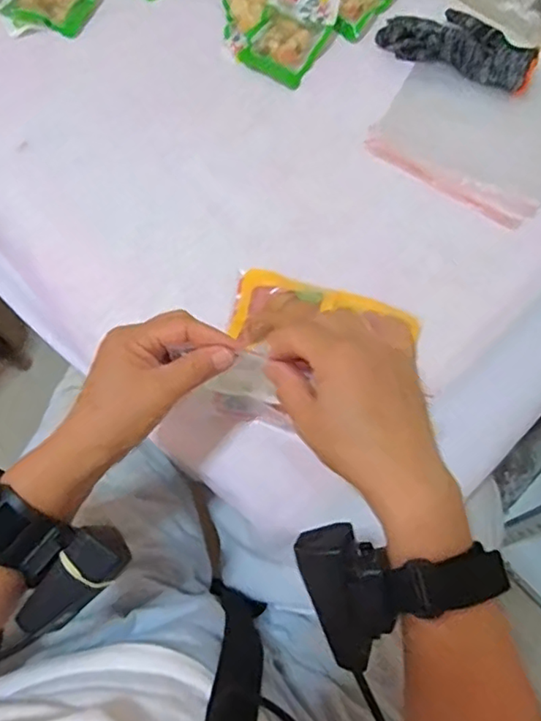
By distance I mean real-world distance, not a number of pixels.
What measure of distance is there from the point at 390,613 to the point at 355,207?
1.267 ft

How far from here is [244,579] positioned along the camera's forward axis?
0.533 m

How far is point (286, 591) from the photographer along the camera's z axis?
0.478m

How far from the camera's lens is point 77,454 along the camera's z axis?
34.2cm

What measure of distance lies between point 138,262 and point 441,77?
1.286 ft

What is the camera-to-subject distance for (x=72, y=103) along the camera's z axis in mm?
578

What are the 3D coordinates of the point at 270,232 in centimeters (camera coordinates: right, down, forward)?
(0.0, -12.0, 54.3)

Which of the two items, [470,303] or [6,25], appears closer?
[470,303]

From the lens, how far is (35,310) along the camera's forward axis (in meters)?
0.499

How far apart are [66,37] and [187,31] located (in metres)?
0.130

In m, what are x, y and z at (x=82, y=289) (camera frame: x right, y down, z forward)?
(-0.163, -0.062, 0.503)

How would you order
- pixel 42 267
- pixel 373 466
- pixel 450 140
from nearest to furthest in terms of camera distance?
1. pixel 373 466
2. pixel 42 267
3. pixel 450 140

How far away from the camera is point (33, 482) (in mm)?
339

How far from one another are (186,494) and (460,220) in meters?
0.369

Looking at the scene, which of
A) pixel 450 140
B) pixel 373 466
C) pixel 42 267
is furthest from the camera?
pixel 450 140

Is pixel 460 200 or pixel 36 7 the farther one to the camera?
pixel 36 7

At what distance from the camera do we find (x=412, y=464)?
0.978 ft

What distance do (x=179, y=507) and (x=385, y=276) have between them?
0.936 feet

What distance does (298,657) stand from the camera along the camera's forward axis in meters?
0.434

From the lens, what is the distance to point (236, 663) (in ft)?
1.214

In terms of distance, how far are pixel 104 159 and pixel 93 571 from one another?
38.4 cm

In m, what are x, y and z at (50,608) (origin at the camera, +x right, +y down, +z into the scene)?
(-0.130, 0.146, 0.339)

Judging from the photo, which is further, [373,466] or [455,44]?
[455,44]
